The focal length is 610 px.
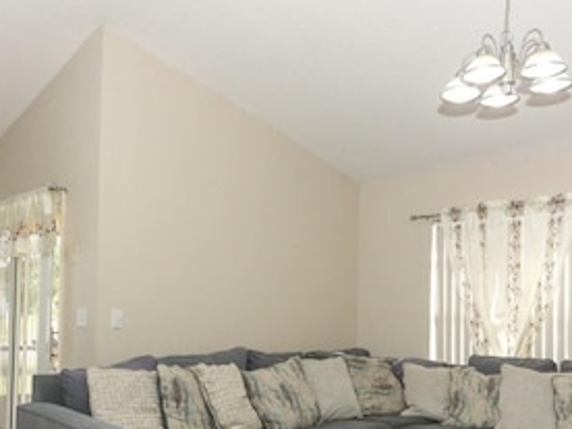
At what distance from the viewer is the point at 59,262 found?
162 inches

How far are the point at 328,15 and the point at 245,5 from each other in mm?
466

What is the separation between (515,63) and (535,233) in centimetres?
217

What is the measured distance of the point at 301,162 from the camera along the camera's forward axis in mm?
5205

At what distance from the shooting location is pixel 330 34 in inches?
148

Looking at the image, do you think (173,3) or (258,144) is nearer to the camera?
(173,3)

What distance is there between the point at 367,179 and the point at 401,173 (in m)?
0.36

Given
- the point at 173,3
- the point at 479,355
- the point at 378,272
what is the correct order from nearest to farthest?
the point at 173,3 → the point at 479,355 → the point at 378,272

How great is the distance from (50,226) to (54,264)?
26 cm

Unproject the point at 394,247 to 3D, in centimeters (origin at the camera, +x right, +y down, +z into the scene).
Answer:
(92, 31, 538)

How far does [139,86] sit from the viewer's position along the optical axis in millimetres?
4074

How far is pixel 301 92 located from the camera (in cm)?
444

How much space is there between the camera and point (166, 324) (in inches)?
160

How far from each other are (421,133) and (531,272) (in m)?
1.27

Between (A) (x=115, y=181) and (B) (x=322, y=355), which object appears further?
(B) (x=322, y=355)

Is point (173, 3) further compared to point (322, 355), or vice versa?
point (322, 355)

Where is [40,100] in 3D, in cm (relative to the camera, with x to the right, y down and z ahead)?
(-184, -83, 456)

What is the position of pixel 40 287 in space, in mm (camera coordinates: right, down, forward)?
(-1805, 535, 4337)

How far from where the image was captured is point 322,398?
4.06m

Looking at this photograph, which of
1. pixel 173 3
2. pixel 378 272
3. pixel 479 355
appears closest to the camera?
pixel 173 3

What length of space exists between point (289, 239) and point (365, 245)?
91 cm

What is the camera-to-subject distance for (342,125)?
4804 millimetres

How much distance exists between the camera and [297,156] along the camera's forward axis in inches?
204
